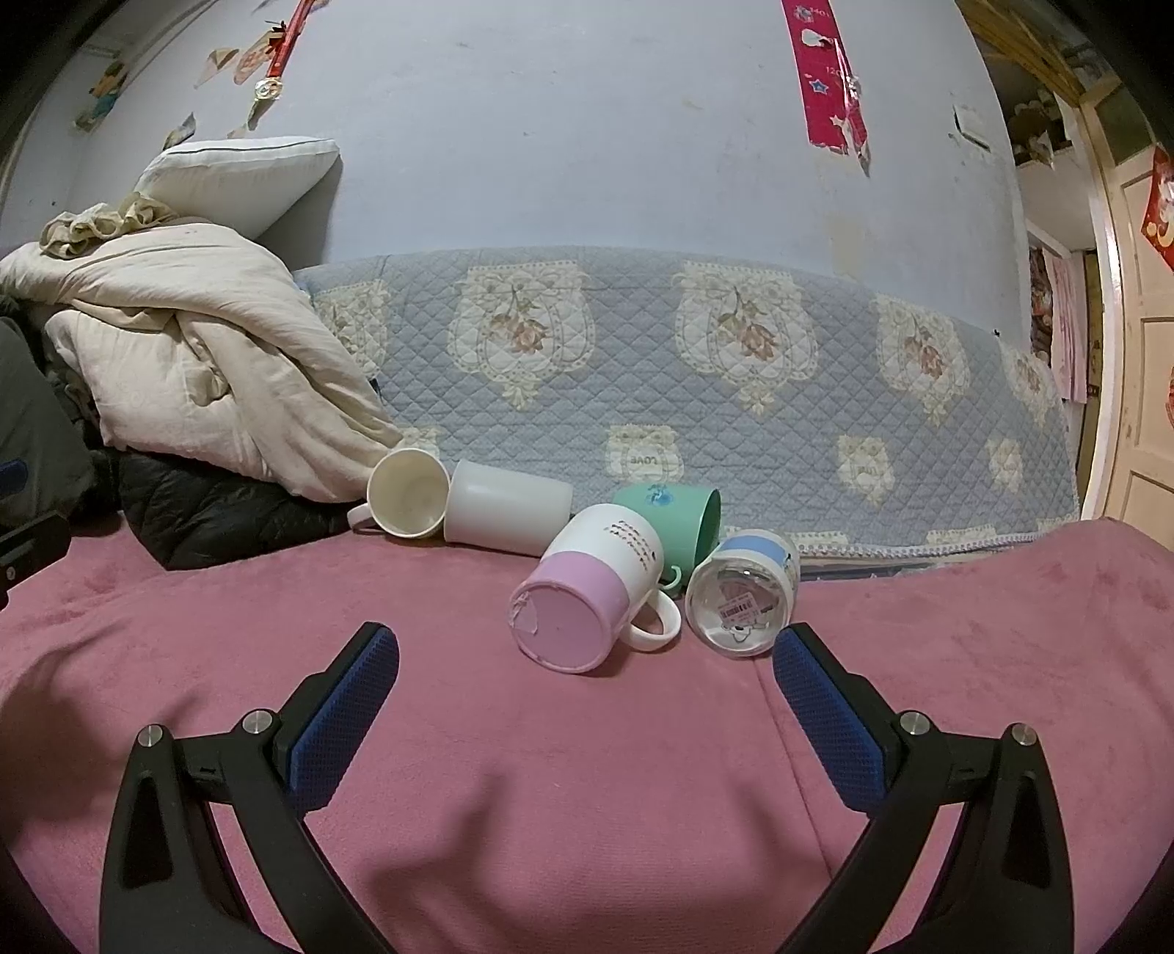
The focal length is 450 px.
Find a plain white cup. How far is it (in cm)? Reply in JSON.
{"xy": [409, 481], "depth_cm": 39.9}
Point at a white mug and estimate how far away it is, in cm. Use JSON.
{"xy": [601, 568], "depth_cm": 25.5}
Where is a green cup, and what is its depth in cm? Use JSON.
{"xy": [682, 514], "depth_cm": 36.8}
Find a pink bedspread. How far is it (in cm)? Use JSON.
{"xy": [650, 803], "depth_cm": 16.6}
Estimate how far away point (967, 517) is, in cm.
46.6
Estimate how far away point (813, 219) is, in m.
0.550
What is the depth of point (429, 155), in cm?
57.3
